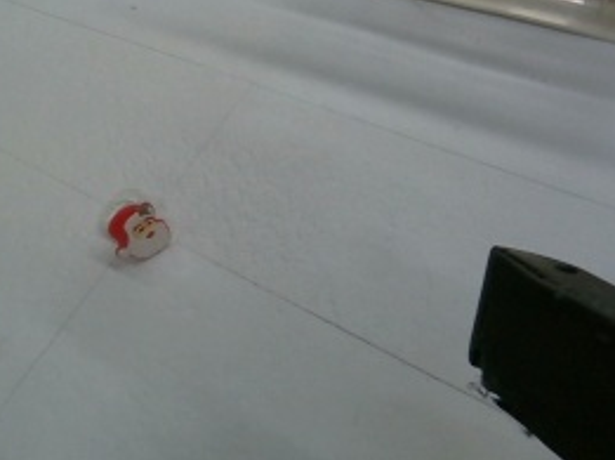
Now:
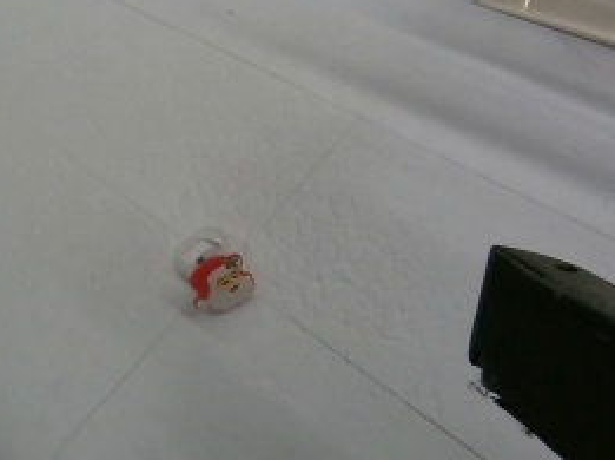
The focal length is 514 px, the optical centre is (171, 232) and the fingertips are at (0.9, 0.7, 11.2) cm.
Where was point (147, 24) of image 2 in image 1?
[59, 25]
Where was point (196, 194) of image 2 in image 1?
[113, 164]
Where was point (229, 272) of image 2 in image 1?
[143, 219]
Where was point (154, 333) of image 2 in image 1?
[85, 287]
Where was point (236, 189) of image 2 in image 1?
[150, 156]
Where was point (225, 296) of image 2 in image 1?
[142, 242]
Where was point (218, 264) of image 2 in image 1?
[132, 212]
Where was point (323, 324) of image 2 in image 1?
[233, 257]
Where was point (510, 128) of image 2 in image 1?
[378, 79]
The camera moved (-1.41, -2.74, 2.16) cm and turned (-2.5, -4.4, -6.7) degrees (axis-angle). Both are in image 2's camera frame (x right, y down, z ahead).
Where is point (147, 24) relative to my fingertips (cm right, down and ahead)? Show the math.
In image 1: (59, 25)
Lens distortion: small
Without the rotation = (59, 25) rotated by (2.5, 4.4, 6.7) degrees = (124, -8)
Parallax in y = -8 - 24 = -32 px
Pixels from centre = -8 - 232 = -240 px
Depth = (focal length * move down - pixels from centre * move ahead) / parallax = (514 * (-2.74) - (-240) * 2.16) / (-32) = (-1408.36 - (-518.4)) / (-32) = -889.96 / (-32) = 27.8 cm
Right of the camera = (x - centre x) * depth / focal length = (147 - 171) * 27.8 / 514 = -1.3 cm
Down from the camera = (y - centre y) * depth / focal length = (24 - 232) * 27.8 / 514 = -11.2 cm
From the fingertips = (right, down, depth) - fingertips = (-1.3, -11.2, 27.8) - (0.9, 0.7, 11.2) = (-2.2, -11.9, 16.6) cm
Would closing now pinch that exact spot? no
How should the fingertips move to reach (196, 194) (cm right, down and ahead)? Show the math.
In image 1: (113, 164)
Lens distortion: small
Without the rotation = (113, 164) rotated by (2.5, 4.4, 6.7) degrees = (162, 137)
Parallax in y = 137 - 194 = -57 px
Pixels from centre = 137 - 232 = -95 px
Depth = (focal length * move down - pixels from centre * move ahead) / parallax = (514 * (-2.74) - (-95) * 2.16) / (-57) = (-1408.36 - (-205.2)) / (-57) = -1203.16 / (-57) = 21.1 cm
Right of the camera = (x - centre x) * depth / focal length = (196 - 171) * 21.1 / 514 = 1.0 cm
Down from the camera = (y - centre y) * depth / focal length = (194 - 232) * 21.1 / 514 = -1.6 cm
From the fingertips = (right, down, depth) - fingertips = (1.0, -1.6, 21.1) - (0.9, 0.7, 11.2) = (0.1, -2.3, 9.9) cm
Would closing now pinch that exact spot? no
